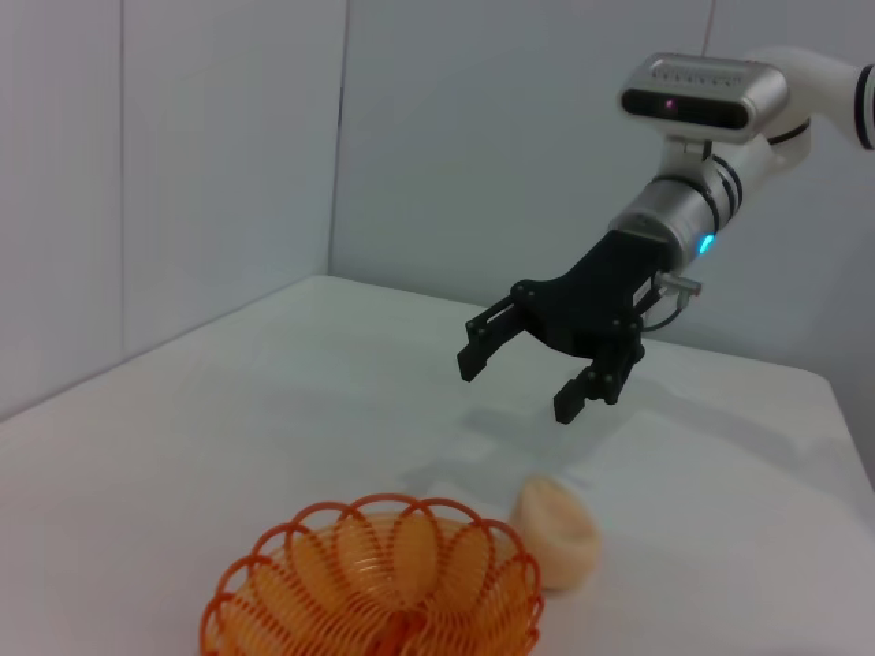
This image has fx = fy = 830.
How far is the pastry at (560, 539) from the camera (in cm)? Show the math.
Real size: about 6.3 cm
Opposite edges: (527, 477), (583, 581)
Size in the image = sqrt((583 - 527)^2 + (581 - 477)^2) = 118 px
Depth = focal length * real size / size in the image = 830 * 6.3 / 118 = 44.3 cm
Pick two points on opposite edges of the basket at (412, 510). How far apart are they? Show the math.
Real size: about 14.5 cm
Opposite edges: (223, 574), (540, 574)
Size in the image = 540 - 223 = 317 px
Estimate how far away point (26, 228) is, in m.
0.544
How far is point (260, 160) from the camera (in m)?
0.801
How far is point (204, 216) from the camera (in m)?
0.734
